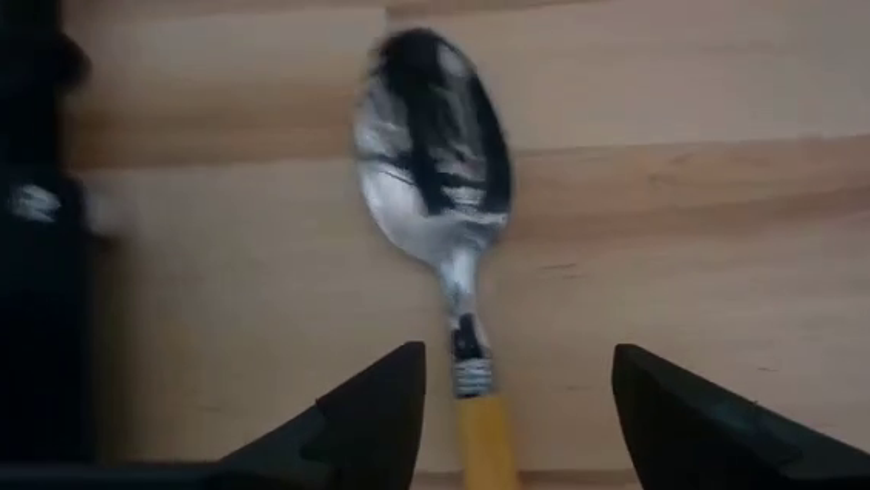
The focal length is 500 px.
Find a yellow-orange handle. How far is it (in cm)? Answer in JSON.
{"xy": [490, 472], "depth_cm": 14.8}
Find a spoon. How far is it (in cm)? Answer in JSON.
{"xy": [439, 154], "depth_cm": 14.4}
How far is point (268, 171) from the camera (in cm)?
15.4
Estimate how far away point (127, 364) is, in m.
0.155
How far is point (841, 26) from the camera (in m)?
0.150
